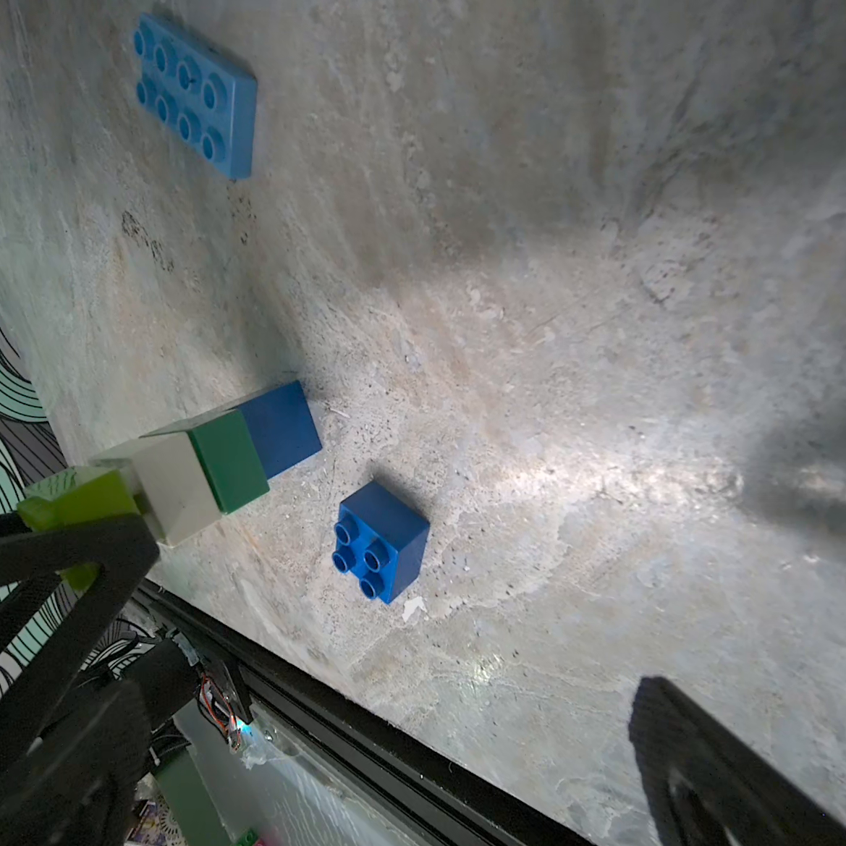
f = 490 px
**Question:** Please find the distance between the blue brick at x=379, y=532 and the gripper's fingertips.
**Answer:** around 9.0 centimeters

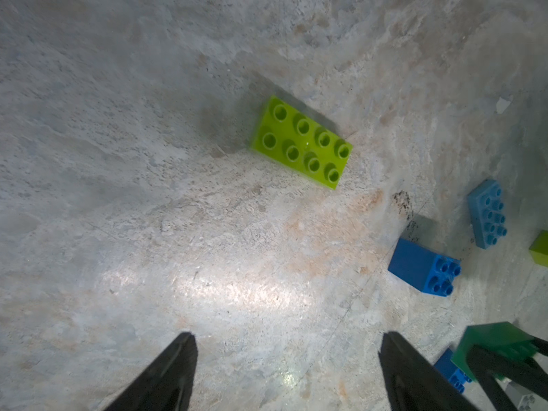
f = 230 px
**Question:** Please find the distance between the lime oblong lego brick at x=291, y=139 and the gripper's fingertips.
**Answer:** around 10.4 centimeters

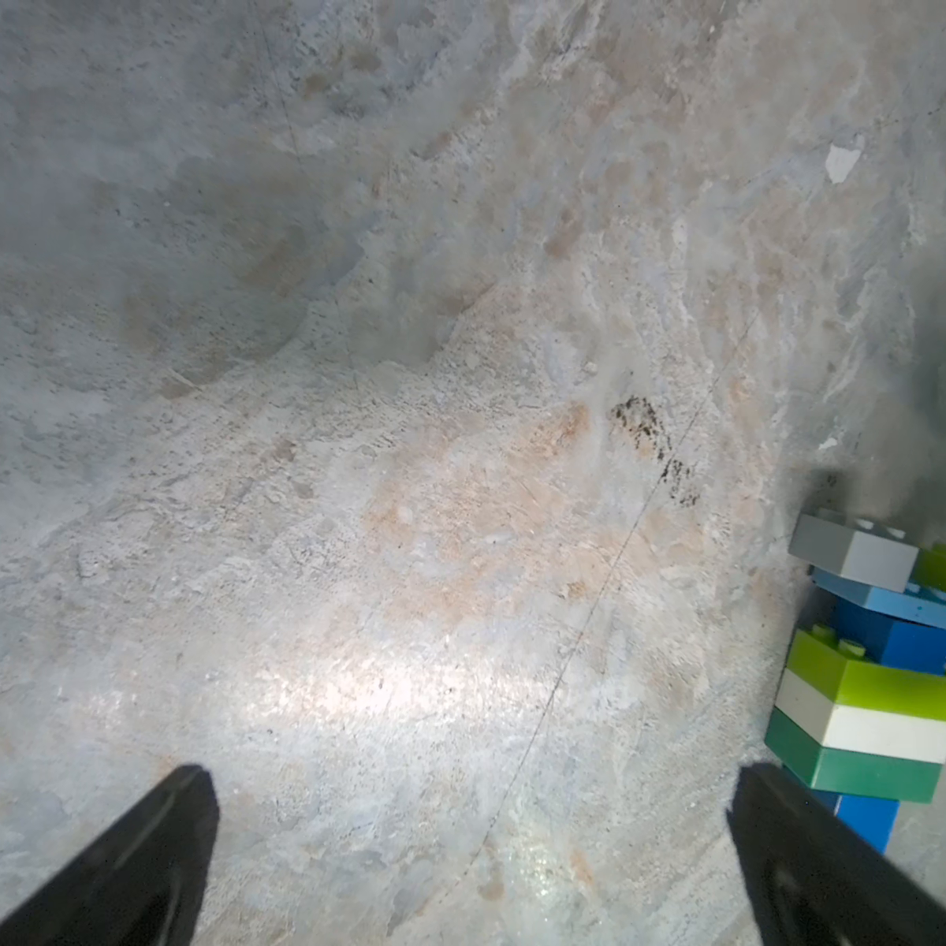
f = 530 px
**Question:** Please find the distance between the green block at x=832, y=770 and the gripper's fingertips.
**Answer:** around 22.4 centimeters

